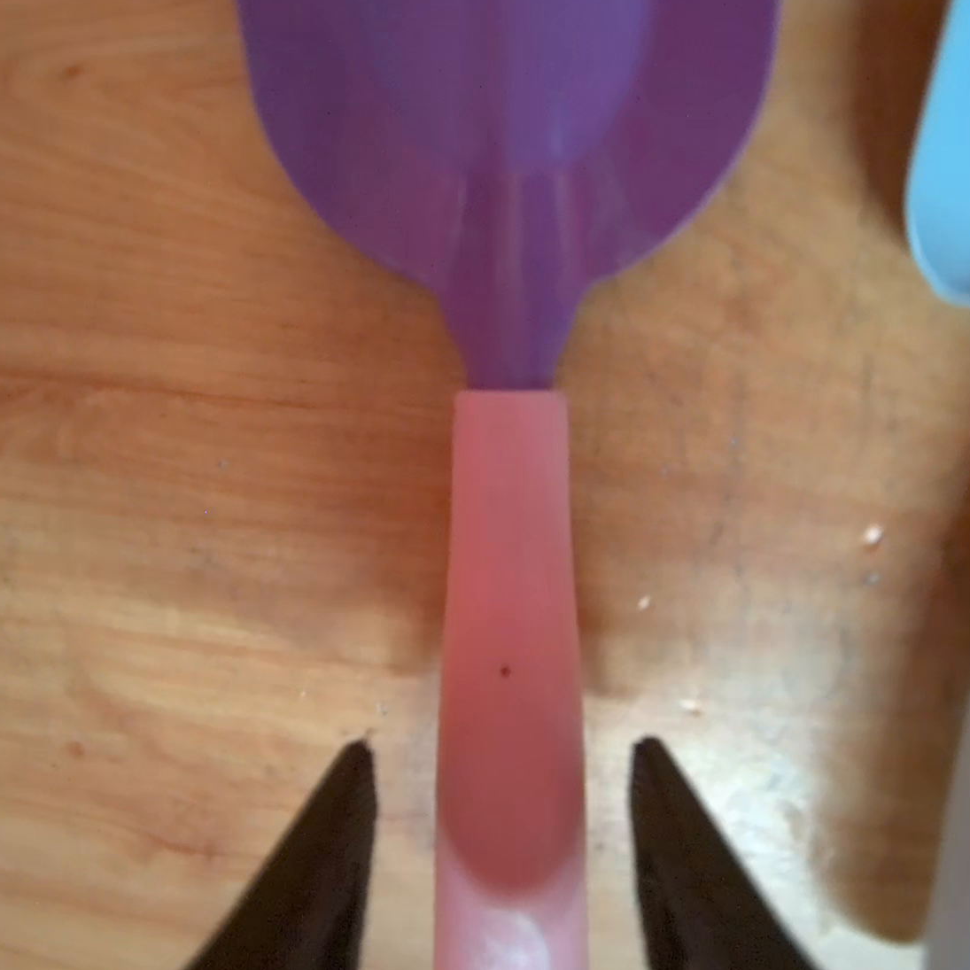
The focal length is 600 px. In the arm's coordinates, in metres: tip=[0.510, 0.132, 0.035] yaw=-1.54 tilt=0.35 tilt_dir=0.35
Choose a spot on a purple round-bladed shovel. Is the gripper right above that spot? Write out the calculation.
Purple round-bladed shovel: pixel (507, 148)
Where the gripper would land: (498, 769)
Offset right in the picture ~ 0.002 m
Offset up in the picture ~ 0.090 m
Picture right, in the arm's axes = (cos(yaw), sin(yaw)) = (cos(-1.54), sin(-1.54)) = (0.031, -1.000)
Picture up, in the arm's axes = (-sin(yaw), cos(yaw)) = (1.000, 0.031)
Move = offset right * picture right + offset up * picture up = 0.002 * (0.031, -1.000) + 0.090 * (1.000, 0.031) = (0.090, 0.001) m
Goal = tip + move = (0.510, 0.132) + (0.090, 0.001) = (0.600, 0.133) m
Distance to move = sqrt(0.090**2 + 0.001**2) = 0.090 m
Lined up (within 0.02 m)? 0.090 >= 0.02, so no
